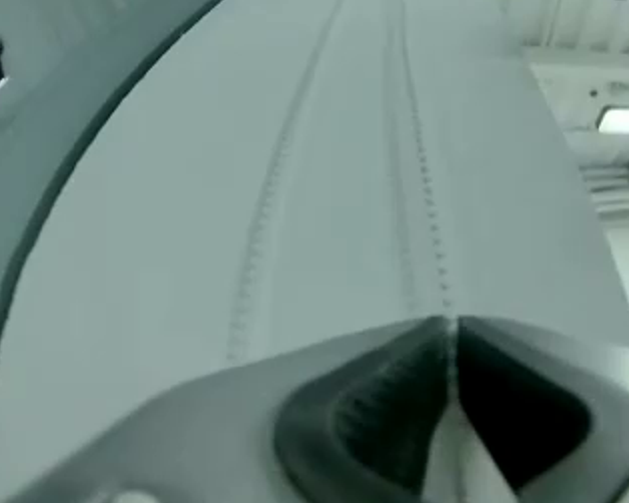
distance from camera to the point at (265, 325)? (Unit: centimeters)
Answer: Roughly 15 cm from the viewpoint.
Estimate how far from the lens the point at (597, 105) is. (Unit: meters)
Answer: Roughly 1.21 m.
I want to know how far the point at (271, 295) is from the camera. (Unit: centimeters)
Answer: Looks like 15 cm.
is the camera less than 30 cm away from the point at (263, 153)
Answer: yep
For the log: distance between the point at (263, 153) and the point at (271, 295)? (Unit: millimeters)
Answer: My estimate is 81 mm.
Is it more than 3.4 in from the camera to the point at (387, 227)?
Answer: yep
